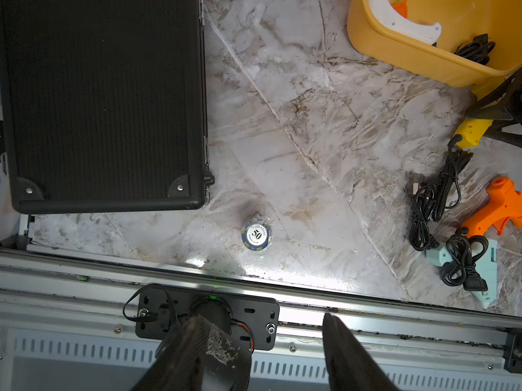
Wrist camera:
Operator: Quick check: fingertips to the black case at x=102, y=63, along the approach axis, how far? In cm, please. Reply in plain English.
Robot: The along-axis distance from the fingertips to the black case at x=102, y=63 works out to 20.9cm.
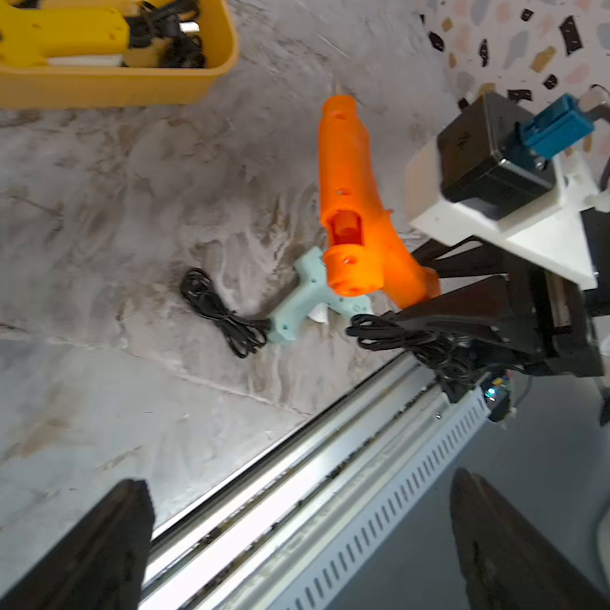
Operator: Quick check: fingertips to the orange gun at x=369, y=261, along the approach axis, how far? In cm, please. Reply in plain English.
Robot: The along-axis distance from the fingertips to the orange gun at x=369, y=261 works out to 10.4cm.
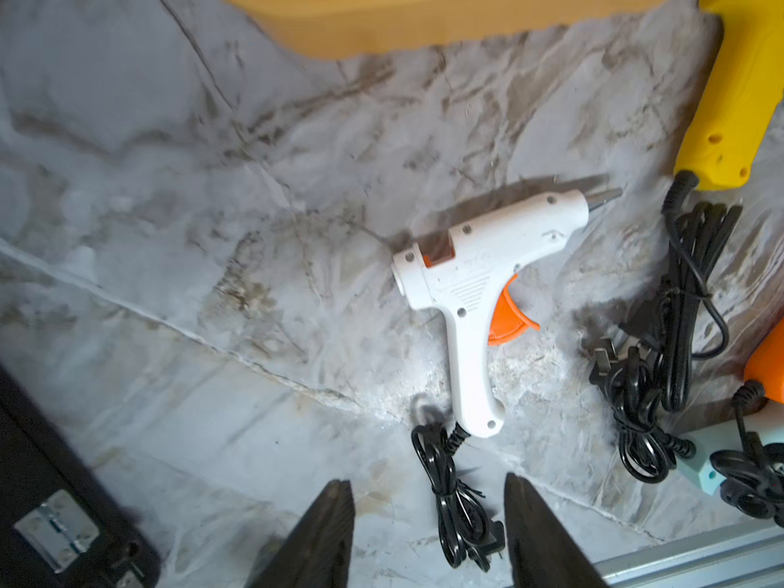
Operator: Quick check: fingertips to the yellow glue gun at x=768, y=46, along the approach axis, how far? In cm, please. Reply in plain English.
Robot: The along-axis distance from the fingertips to the yellow glue gun at x=768, y=46 works out to 12.8cm.
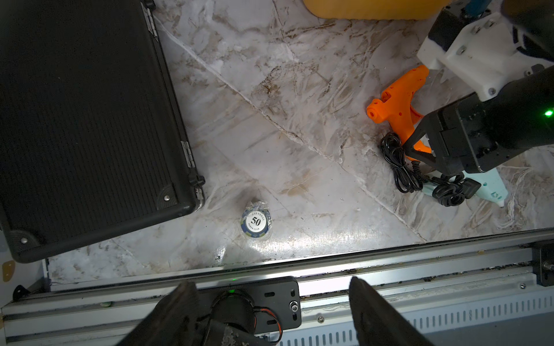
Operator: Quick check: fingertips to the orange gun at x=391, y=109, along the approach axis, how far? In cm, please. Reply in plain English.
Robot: The along-axis distance from the fingertips to the orange gun at x=391, y=109 works out to 22.9cm.
